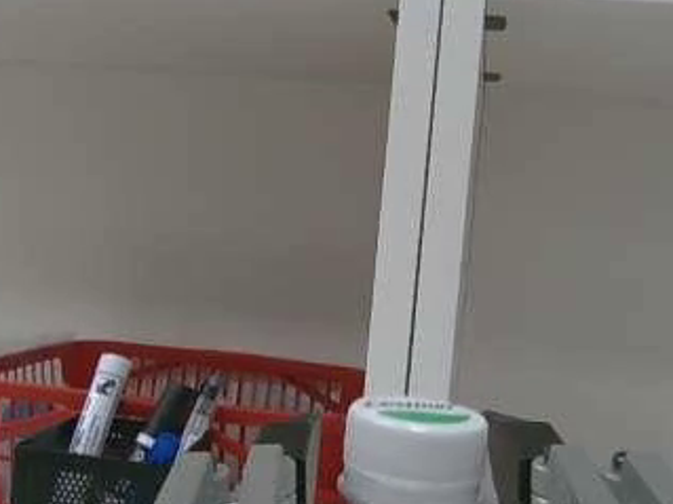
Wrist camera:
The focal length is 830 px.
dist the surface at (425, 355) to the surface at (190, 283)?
Best guess: 30.8 cm.
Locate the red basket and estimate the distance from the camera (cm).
(39, 391), 45.4 cm
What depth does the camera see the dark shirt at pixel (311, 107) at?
I can't tell, because I don't see any dark shirt.
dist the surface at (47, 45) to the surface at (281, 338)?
I'd say 26.8 cm.
